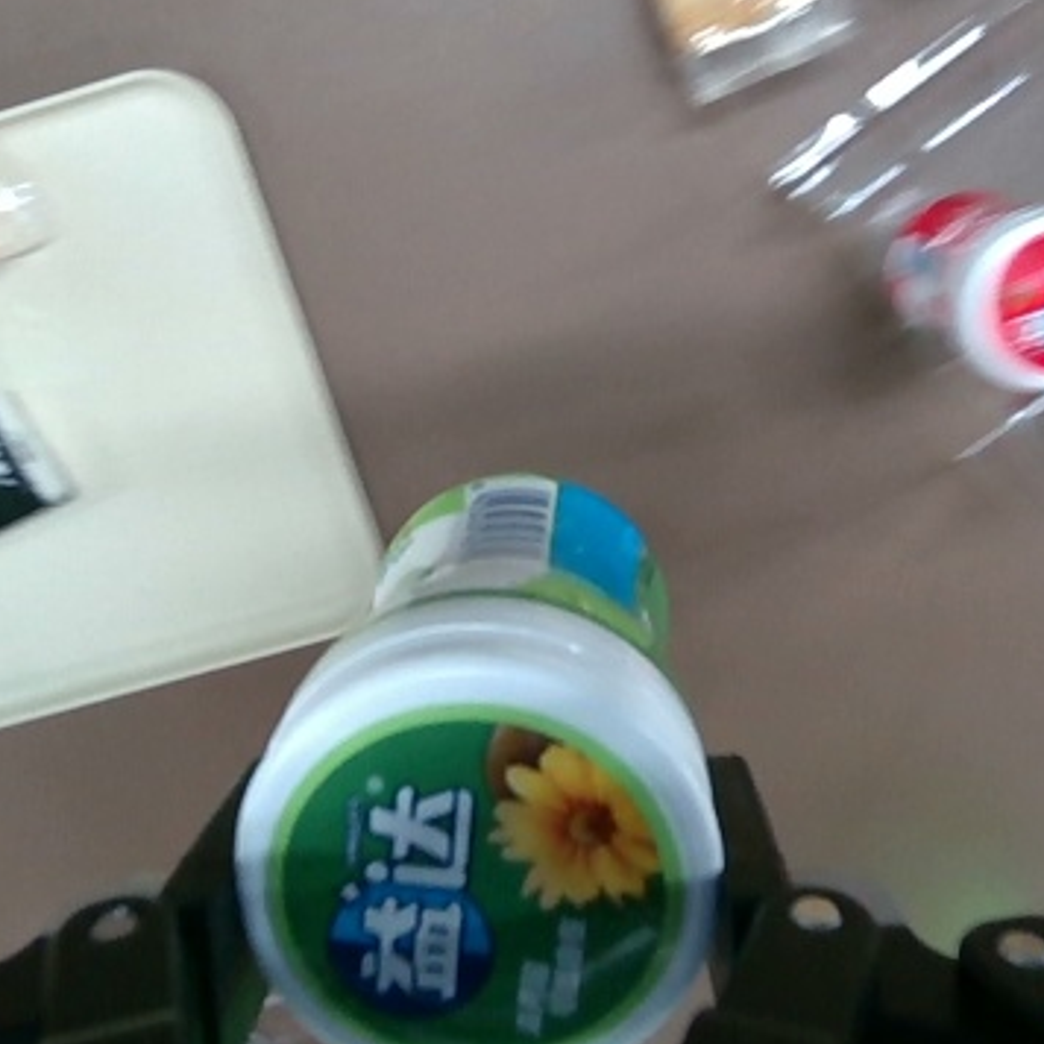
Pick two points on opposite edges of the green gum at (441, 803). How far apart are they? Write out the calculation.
Actual size ≈ 5.3 cm
Opposite edges: (236, 855), (700, 739)
Size in the image = √((700 - 236)² + (855 - 739)²) = 478 px
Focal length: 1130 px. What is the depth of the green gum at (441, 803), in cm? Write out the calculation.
Depth = focal length × actual size / size in the image = 1130 × 5.3 / 478 = 12.5 cm
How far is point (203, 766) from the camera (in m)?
0.563
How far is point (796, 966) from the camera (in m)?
0.097
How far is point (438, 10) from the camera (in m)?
0.475
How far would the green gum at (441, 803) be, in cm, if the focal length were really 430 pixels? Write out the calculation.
Depth = focal length × actual size / size in the image = 430 × 5.3 / 478 = 4.8 cm
